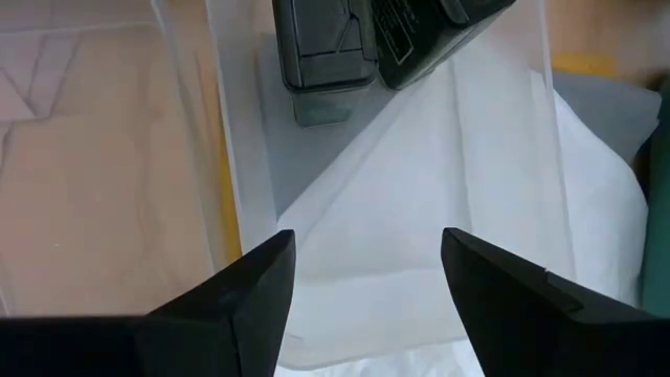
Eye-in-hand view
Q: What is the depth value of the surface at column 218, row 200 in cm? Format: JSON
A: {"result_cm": 19.4}
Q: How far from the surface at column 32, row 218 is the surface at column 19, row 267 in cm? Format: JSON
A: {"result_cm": 2.9}
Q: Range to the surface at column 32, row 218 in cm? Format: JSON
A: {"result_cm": 18.4}
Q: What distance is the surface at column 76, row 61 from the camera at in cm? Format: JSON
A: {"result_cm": 17.8}
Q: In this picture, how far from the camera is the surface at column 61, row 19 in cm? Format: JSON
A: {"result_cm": 17.4}
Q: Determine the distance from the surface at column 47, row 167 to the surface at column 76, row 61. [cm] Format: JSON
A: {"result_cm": 5.9}
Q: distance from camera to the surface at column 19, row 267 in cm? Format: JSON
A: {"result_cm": 18.6}
